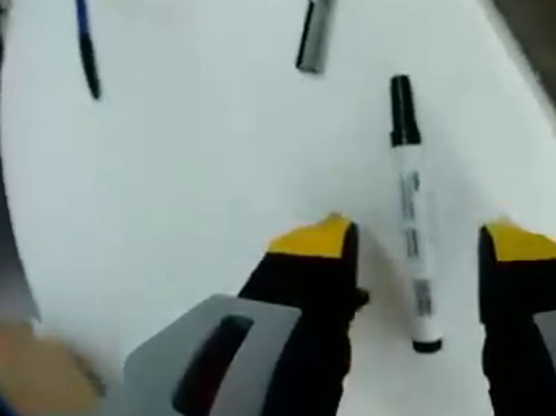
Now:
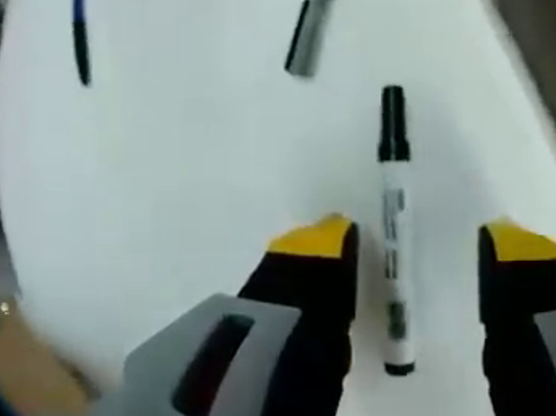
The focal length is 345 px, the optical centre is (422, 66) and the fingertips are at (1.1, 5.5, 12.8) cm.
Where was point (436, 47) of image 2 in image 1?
[437, 38]
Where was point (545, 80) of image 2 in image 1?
[540, 60]
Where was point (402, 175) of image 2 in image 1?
[415, 157]
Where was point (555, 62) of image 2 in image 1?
[547, 43]
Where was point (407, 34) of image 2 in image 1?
[409, 28]
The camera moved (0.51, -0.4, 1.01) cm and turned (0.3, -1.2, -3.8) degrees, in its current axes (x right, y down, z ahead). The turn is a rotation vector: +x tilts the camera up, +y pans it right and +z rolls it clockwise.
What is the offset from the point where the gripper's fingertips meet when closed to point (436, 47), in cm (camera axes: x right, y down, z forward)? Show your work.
Match in image 1: (437, 38)
Lens distortion: too large to triangulate
Estimated depth ≈ 16.8 cm
Right of the camera = (x - centre x) * depth / focal length = (436 - 422) * 16.8 / 345 = 0.7 cm
Down from the camera = (y - centre y) * depth / focal length = (47 - 66) * 16.8 / 345 = -0.9 cm
From the fingertips = (right, down, depth) - fingertips = (0.7, -0.9, 16.8) - (1.1, 5.5, 12.8) = (-0.4, -6.4, 4.0) cm
Would closing now pinch that exact spot? no
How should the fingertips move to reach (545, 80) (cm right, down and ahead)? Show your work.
Match in image 1: (540, 60)
Lens distortion: small
With the camera's turn undone = (540, 60) rotated by (-0.3, 1.2, 3.8) degrees = (548, 70)
Parallax in y = 70 - 80 = -10 px
Pixels from centre = 70 - 66 = 4 px
Depth = (focal length * move down - pixels from centre * move ahead) / parallax = (345 * (-0.4) - 4 * 1.01) / (-10) = (-138 - 4.04) / (-10) = -142.04 / (-10) = 14.2 cm
Right of the camera ≈ 5.3 cm
Down from the camera ≈ 0.6 cm
From the fingertips = (right, down, depth) - fingertips = (5.3, 0.6, 14.2) - (1.1, 5.5, 12.8) = (4.2, -4.9, 1.4) cm
Would closing now pinch that exact spot? no
